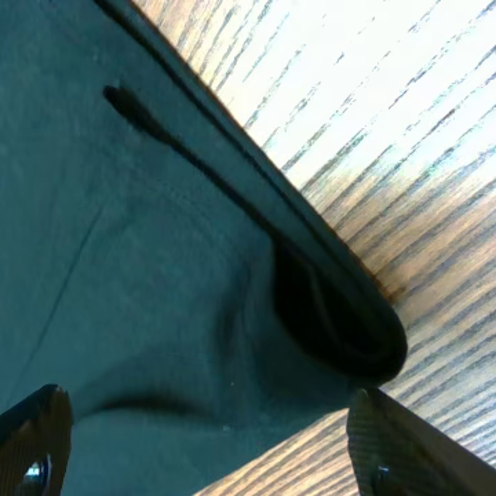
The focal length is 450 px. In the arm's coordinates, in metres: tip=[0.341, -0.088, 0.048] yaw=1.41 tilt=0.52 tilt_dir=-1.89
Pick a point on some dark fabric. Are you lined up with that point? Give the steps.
Dark fabric: pixel (42, 229)
Going straight down, the gripper lands at: (296, 304)
Gap right in the image ≈ -0.119 m
Gap up in the image ≈ 0.005 m
Image right, in the arm's axes = (cos(yaw), sin(yaw)) = (cos(1.41), sin(1.41)) = (0.160, 0.987)
Image up, in the arm's axes = (-sin(yaw), cos(yaw)) = (-0.987, 0.160)
Move = gap right * image right + gap up * image up = -0.119 * (0.160, 0.987) + 0.005 * (-0.987, 0.160) = (-0.024, -0.117) m
Target = tip + move = (0.341, -0.088) + (-0.024, -0.117) = (0.317, -0.205) m
Distance to move = sqrt((-0.024)^2 + (-0.117)^2) = 0.119 m
Lined up (within 0.02 m)? 0.119 >= 0.02, so no
